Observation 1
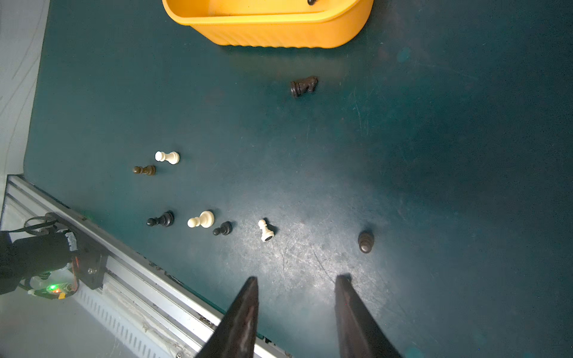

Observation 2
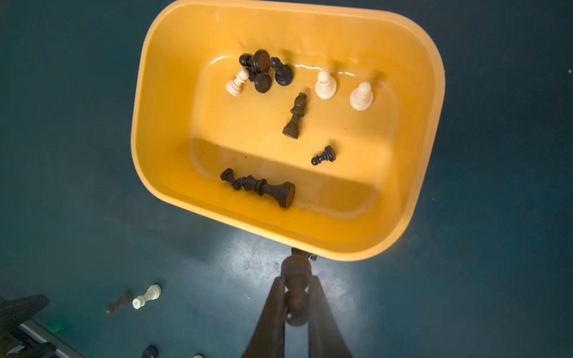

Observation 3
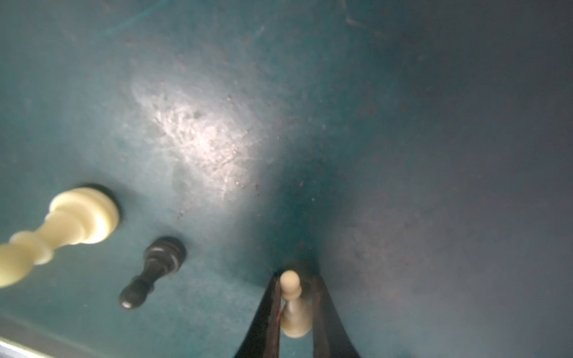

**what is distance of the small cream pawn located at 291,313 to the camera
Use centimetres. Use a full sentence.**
The small cream pawn located at 291,313 sits 9.6 centimetres from the camera.

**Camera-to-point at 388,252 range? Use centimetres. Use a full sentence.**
Measured from the camera, the point at 388,252 is 9.1 centimetres away.

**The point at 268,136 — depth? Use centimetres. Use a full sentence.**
The camera sees the point at 268,136 at a depth of 7.4 centimetres.

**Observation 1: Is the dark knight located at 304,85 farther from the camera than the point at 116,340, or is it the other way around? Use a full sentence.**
In terms of distance to the camera, between the dark knight located at 304,85 and the point at 116,340 the larger belongs to the point at 116,340.

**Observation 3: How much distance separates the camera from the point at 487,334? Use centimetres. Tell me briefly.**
The point at 487,334 is at a depth of 10.9 centimetres.

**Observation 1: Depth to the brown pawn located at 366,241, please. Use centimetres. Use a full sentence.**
The z-distance from the camera to the brown pawn located at 366,241 is 19.4 centimetres.

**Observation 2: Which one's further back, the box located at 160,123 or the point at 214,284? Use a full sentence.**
Of the box located at 160,123 and the point at 214,284, the more distant from the viewpoint is the point at 214,284.

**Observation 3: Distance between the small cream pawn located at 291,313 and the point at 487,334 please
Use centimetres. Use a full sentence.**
The distance of the small cream pawn located at 291,313 from the point at 487,334 is about 10.9 centimetres.

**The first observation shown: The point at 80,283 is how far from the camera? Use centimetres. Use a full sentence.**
Seen from the camera, the point at 80,283 lies at a depth of 38.2 centimetres.

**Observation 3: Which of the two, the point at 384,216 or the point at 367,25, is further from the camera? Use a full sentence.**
Of the two, the point at 384,216 and the point at 367,25, the farther is the point at 384,216.

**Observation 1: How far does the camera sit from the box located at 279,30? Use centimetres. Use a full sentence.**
The z-distance from the camera to the box located at 279,30 is 20.6 centimetres.

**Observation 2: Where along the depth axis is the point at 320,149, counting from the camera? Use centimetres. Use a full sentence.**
Along the camera's viewing axis, the point at 320,149 is 21.2 centimetres out.

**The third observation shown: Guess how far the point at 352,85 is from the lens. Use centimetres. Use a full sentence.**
Along the camera's viewing axis, the point at 352,85 is 6.8 centimetres out.

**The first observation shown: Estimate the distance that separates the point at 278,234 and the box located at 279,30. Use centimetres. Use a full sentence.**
Measured point to point, the point at 278,234 and the box located at 279,30 are 21.1 centimetres apart.

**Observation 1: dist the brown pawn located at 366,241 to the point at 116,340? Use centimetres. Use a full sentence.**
A straight line from the brown pawn located at 366,241 to the point at 116,340 would be 44.6 centimetres long.

